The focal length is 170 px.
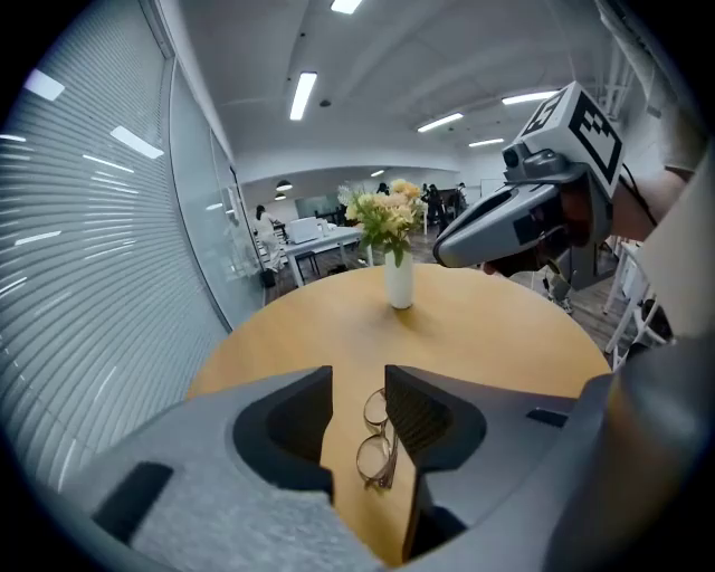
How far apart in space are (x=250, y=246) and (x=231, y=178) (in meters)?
1.344

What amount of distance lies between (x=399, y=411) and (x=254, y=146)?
489.1 cm

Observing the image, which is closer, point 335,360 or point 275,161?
point 335,360

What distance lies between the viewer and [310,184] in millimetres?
4371

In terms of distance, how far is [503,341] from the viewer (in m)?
0.283

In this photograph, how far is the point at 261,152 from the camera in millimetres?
2998

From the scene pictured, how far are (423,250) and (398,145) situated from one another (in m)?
3.537

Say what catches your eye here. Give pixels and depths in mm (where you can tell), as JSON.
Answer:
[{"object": "glasses", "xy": [379, 441]}, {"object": "vase", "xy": [399, 280], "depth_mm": 427}]

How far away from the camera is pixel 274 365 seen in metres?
0.342

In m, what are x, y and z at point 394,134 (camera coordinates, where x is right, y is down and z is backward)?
(1.104, -4.421, -3.910)

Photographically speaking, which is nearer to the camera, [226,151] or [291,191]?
[226,151]

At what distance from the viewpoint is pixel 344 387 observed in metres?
0.276

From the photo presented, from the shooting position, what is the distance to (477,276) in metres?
0.546

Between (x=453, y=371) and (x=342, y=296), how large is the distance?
415 mm

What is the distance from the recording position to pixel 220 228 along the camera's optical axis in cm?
128.2

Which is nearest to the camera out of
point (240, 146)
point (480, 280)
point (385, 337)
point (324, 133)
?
point (385, 337)

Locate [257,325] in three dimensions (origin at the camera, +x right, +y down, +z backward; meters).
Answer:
(-0.336, 0.137, -0.512)

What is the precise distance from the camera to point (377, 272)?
2.446 ft
